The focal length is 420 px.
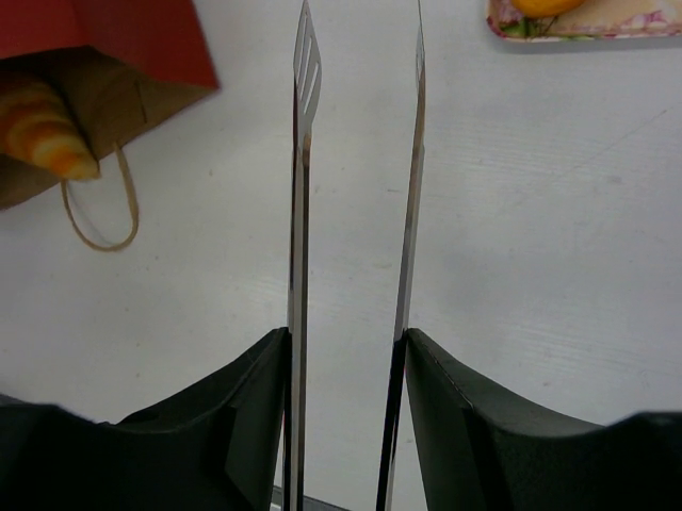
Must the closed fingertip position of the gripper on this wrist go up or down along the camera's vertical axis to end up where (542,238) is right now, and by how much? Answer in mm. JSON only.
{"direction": "up", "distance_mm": 34}

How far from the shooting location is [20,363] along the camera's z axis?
455 millimetres

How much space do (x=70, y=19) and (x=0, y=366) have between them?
409 millimetres

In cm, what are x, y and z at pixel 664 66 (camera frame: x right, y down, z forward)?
(20.2, -12.6, 26.6)

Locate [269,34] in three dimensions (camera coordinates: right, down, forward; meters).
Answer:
(-0.065, -0.185, 0.337)

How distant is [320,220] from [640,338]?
24.7cm

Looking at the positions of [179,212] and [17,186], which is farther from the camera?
[17,186]

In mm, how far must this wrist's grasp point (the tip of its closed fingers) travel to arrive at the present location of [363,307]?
190

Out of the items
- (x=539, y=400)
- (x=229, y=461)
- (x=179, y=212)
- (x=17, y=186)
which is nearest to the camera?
(x=229, y=461)

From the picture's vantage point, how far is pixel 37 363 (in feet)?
1.469

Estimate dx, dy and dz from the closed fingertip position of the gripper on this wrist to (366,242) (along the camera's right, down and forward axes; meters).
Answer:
(0.014, -0.034, 0.183)

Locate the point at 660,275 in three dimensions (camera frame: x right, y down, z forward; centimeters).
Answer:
(20.9, 0.9, 27.8)

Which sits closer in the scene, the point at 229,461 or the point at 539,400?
the point at 229,461

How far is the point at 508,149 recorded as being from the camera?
0.973 ft

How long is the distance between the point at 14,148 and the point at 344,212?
30.7 centimetres

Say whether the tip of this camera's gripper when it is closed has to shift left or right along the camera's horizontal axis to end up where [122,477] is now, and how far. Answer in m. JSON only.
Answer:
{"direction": "left", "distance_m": 0.024}

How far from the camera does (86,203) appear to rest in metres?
0.407

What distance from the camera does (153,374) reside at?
0.405 m

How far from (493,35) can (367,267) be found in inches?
7.50

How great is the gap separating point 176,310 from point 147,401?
10.3 centimetres

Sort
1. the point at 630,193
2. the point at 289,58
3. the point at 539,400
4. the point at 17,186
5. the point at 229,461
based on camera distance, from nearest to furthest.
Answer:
the point at 229,461 < the point at 630,193 < the point at 539,400 < the point at 289,58 < the point at 17,186

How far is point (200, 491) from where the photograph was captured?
0.062 metres

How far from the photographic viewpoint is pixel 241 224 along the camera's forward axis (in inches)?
14.23

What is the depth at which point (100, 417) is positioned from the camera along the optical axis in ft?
1.413

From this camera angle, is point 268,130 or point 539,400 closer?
point 539,400

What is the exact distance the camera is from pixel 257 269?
14.23 inches

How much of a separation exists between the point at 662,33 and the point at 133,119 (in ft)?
1.344
